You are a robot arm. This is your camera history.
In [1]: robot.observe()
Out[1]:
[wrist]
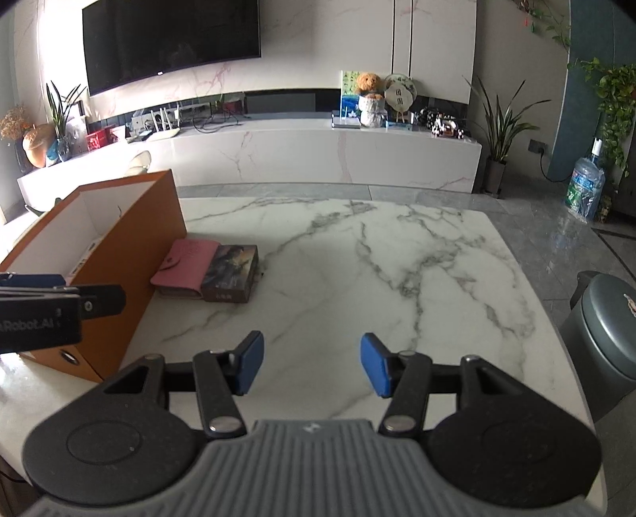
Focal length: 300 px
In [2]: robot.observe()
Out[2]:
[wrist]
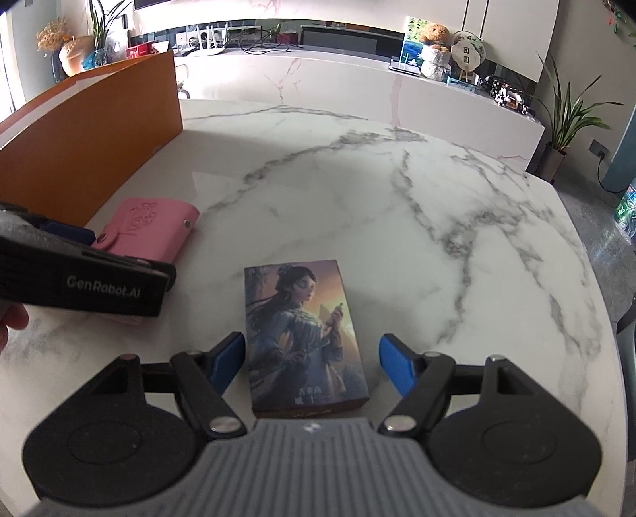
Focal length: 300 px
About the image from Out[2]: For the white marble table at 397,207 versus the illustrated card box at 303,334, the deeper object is the white marble table.
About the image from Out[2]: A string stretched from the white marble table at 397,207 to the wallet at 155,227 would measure 20.6 centimeters.
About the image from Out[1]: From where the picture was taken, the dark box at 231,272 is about 36.1 centimeters away.
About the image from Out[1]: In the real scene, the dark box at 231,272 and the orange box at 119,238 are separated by 14.5 centimeters, point to point.
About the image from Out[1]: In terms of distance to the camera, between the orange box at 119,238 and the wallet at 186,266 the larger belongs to the wallet.
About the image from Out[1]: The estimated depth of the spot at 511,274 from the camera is 38.9 centimeters.
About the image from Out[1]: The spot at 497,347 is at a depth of 29.2 centimeters.
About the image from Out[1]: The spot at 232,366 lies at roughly 9.8 centimeters from the camera.
